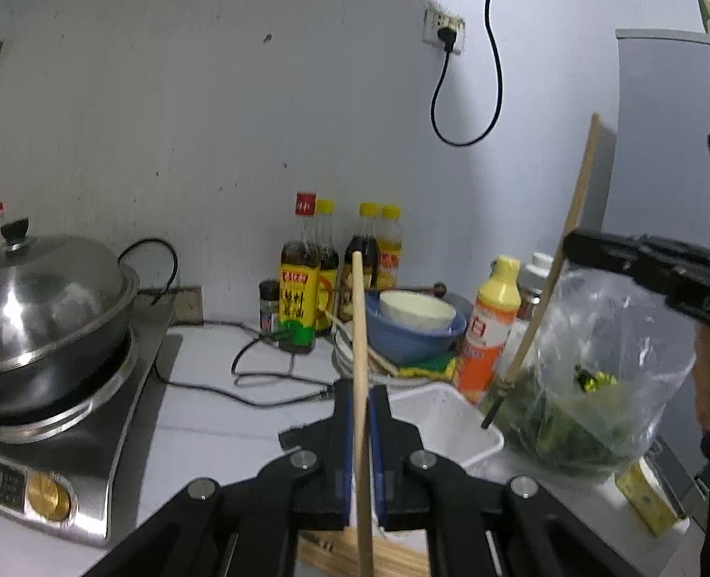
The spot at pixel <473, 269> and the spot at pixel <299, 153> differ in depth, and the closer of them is the spot at pixel <299, 153>.
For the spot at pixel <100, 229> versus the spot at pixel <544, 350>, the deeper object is the spot at pixel <100, 229>.
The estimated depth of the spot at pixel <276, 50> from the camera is 446mm.
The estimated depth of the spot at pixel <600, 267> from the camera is 139mm.
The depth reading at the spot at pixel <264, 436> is 362mm.
